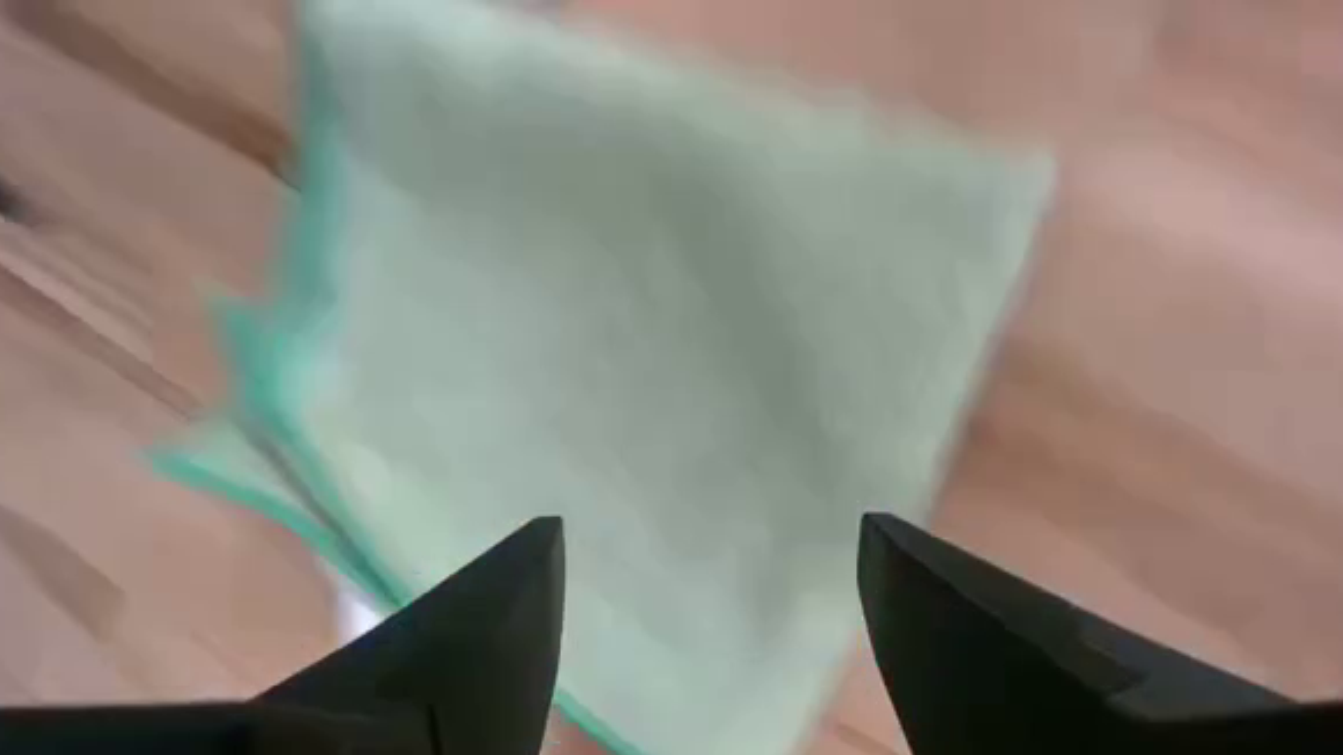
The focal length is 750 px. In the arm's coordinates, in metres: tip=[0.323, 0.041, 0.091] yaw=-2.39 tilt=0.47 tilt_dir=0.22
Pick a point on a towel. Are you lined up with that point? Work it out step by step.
Towel: pixel (635, 397)
Going straight down, the gripper lands at: (839, 449)
Gap right in the picture ~ -0.057 m
Gap up in the picture ~ 0.012 m
Picture right, in the arm's axes = (cos(yaw), sin(yaw)) = (cos(-2.39), sin(-2.39)) = (-0.731, -0.683)
Picture up, in the arm's axes = (-sin(yaw), cos(yaw)) = (0.683, -0.731)
Move = gap right * picture right + gap up * picture up = -0.057 * (-0.731, -0.683) + 0.012 * (0.683, -0.731) = (0.050, 0.030) m
Target = tip + move = (0.323, 0.041) + (0.050, 0.030) = (0.373, 0.071) m
Distance to move = sqrt(0.050**2 + 0.030**2) = 0.058 m
Lined up (within 0.02 m)? 0.058 >= 0.02, so no
